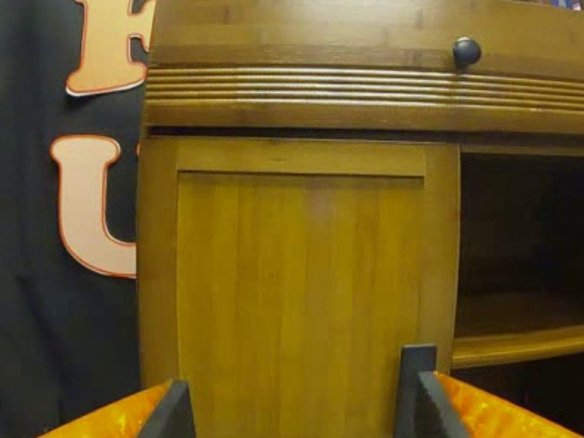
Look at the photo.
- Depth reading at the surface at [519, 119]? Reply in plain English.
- The surface at [519, 119] appears at a camera distance of 38.0cm.
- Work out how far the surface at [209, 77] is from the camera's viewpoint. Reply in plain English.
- From the viewpoint of this photo, the surface at [209, 77] is 37.5cm away.
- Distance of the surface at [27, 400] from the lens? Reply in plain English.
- As far as I can tell, the surface at [27, 400] is 81.3cm from the camera.
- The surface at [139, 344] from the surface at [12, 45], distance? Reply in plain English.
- Measured point to point, the surface at [139, 344] and the surface at [12, 45] are 80.5cm apart.
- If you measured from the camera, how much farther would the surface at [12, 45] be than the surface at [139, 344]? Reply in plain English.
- With the surface at [139, 344] set to zero depth, the surface at [12, 45] sits at 41.5cm.
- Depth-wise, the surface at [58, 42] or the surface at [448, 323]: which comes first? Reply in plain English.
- Looking at the surface at [58, 42] and the surface at [448, 323], what sits nearer the lens is the surface at [448, 323].
